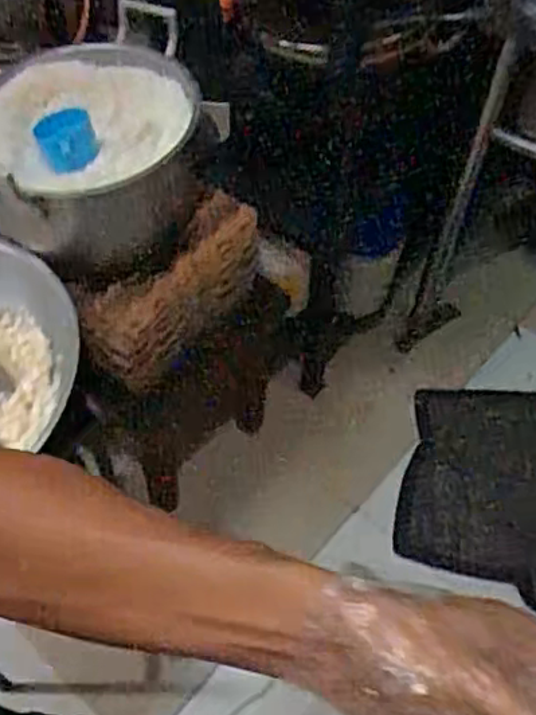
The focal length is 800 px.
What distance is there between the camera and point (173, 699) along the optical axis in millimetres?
1396

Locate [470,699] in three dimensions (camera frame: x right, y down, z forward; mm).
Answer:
(85, 146, 355)

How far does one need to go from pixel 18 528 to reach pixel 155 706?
1.122 meters

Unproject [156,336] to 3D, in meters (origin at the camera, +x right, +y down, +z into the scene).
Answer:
(-0.167, -0.031, 1.171)

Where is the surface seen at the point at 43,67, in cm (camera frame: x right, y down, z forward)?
(-31.6, -40.7, 109.0)

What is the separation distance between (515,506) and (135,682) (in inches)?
33.82

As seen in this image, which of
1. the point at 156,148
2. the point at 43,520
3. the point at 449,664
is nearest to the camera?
the point at 449,664

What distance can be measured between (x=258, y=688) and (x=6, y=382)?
2.498ft

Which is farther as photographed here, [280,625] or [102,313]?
[102,313]

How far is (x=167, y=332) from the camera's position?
117.7 centimetres

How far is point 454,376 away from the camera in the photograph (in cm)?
177.0

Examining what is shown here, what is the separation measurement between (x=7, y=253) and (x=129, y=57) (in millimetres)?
317

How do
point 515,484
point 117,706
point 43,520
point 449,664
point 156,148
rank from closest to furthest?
1. point 449,664
2. point 43,520
3. point 156,148
4. point 117,706
5. point 515,484

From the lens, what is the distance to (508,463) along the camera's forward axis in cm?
175.5

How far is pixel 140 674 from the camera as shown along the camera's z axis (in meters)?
1.399

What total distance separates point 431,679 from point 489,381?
4.631 feet

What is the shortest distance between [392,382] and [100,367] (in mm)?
808

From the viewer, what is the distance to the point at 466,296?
1.637 m

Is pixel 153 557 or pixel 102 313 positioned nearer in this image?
pixel 153 557

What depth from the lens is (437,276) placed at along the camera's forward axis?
145.8 cm

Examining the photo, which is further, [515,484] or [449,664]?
[515,484]

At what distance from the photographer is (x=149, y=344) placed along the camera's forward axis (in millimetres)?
1171

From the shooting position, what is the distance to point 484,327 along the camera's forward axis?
1650 mm
